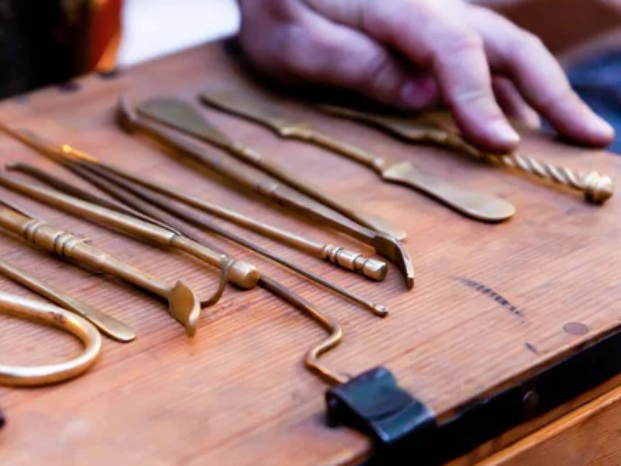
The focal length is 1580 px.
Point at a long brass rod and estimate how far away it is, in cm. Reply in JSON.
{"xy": [106, 170], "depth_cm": 60.3}
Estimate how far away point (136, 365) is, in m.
0.491
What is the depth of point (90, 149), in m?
0.628
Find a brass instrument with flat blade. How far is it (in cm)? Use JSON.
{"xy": [367, 159], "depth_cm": 61.5}
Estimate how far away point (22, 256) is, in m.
0.547
